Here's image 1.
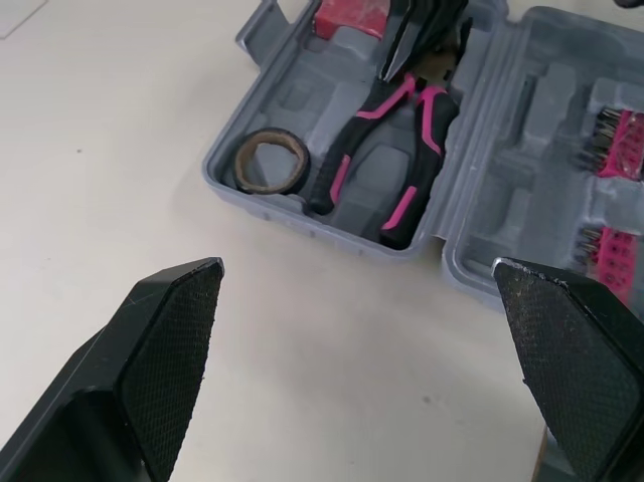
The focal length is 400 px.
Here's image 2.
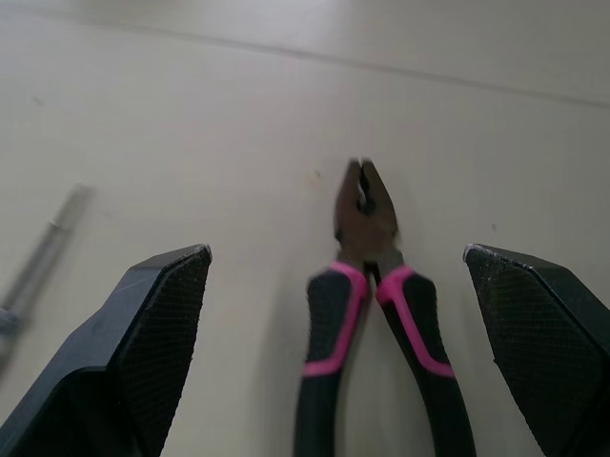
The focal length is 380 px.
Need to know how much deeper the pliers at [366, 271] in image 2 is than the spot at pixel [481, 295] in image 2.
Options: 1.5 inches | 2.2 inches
2.2 inches
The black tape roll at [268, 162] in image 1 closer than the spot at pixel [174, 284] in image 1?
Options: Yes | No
No
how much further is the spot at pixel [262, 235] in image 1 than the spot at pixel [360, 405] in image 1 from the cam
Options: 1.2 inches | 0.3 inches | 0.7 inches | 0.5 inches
1.2 inches
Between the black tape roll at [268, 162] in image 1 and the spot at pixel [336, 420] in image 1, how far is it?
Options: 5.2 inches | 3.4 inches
5.2 inches
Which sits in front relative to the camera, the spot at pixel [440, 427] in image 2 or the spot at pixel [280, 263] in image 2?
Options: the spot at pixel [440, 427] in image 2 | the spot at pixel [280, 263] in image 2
the spot at pixel [440, 427] in image 2
